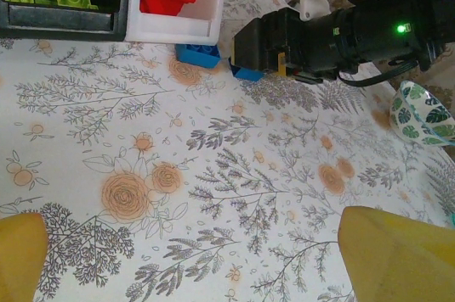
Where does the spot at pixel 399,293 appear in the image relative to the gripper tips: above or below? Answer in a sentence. The spot at pixel 399,293 appears below the gripper tips in the image.
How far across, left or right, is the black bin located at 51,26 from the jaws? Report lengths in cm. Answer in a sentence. The side offset from the fingertips to the black bin located at 51,26 works out to 12.0 cm to the left.
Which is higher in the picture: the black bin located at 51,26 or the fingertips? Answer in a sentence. In the picture, the black bin located at 51,26 appears higher than the fingertips.
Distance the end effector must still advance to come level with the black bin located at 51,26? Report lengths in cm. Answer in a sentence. In the gripper's forward direction, the gap from the tips to the black bin located at 51,26 measures 22.0 cm.
